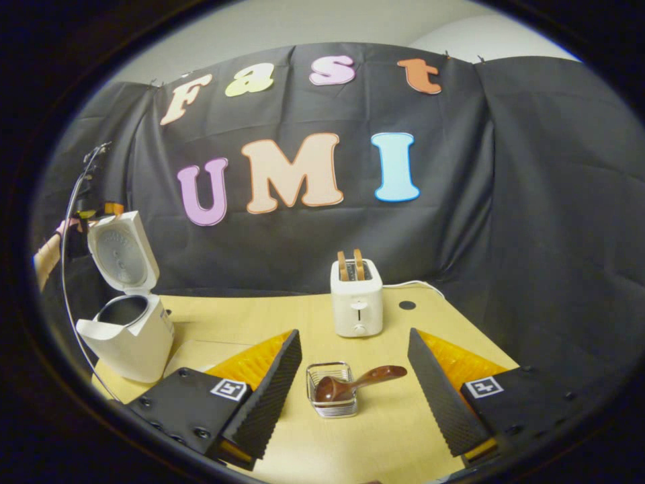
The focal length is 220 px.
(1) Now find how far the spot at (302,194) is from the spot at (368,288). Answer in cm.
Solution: About 46.9 cm apart.
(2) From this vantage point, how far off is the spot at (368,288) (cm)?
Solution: Approximately 46.4 cm.
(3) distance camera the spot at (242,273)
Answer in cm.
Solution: Looks like 85.3 cm.
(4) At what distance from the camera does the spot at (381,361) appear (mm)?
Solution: It's roughly 408 mm from the lens.
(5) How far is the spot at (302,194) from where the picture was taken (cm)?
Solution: Roughly 76.5 cm from the viewpoint.
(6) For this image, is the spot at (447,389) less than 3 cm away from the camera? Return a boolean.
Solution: False
